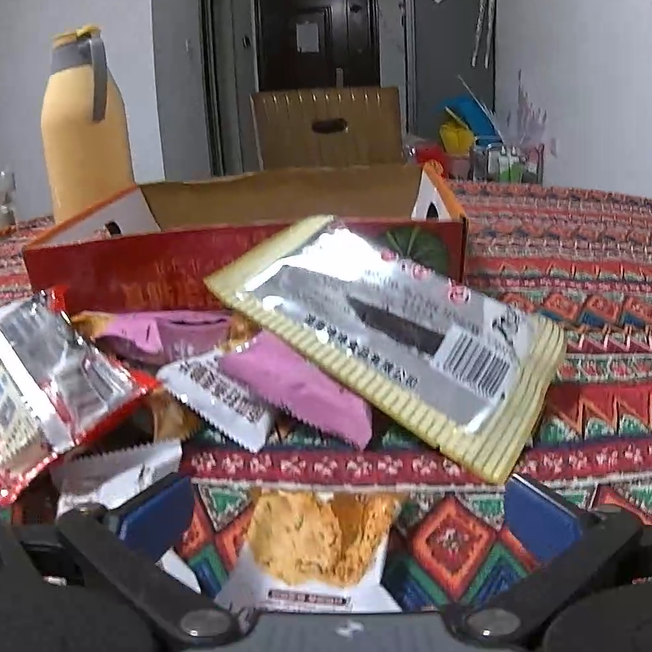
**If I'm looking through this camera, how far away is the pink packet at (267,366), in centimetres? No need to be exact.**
22 cm

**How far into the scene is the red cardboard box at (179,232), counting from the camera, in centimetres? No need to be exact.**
30 cm

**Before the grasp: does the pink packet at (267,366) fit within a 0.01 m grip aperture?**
nope

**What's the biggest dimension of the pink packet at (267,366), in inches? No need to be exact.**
3 in

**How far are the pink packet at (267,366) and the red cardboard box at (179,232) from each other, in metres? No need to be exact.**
0.14 m

